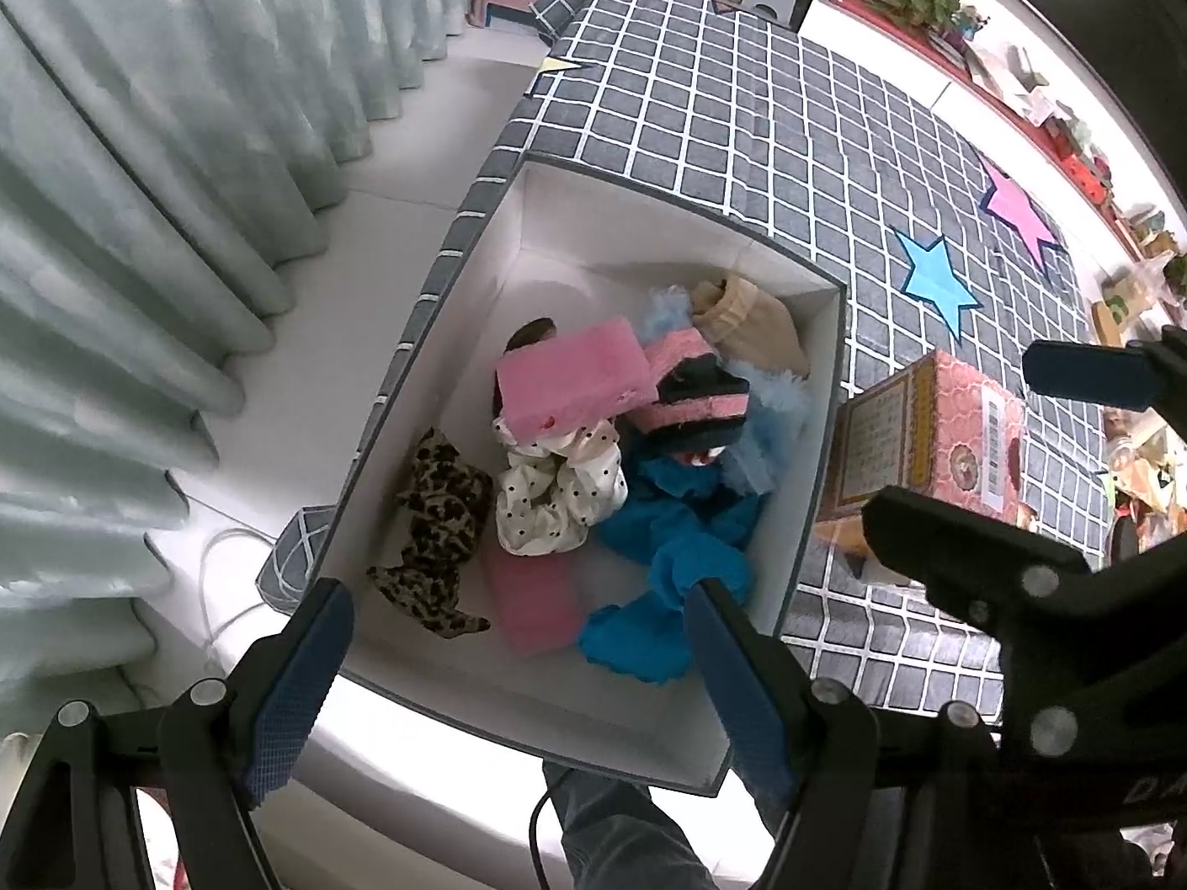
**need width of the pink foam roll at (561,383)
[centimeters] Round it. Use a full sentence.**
Width-wise, the pink foam roll at (561,383) comes in at 4 cm.

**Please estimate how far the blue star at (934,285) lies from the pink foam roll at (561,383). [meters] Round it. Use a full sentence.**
The segment joining the blue star at (934,285) and the pink foam roll at (561,383) has a length of 0.42 m.

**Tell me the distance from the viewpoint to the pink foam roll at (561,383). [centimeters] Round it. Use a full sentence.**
The pink foam roll at (561,383) is at a depth of 23 cm.

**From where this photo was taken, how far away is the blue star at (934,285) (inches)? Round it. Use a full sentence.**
In camera coordinates, the blue star at (934,285) has a depth of 14 in.

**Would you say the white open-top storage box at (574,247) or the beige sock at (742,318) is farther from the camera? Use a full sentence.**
Of the white open-top storage box at (574,247) and the beige sock at (742,318), the one farther from the camera is the white open-top storage box.

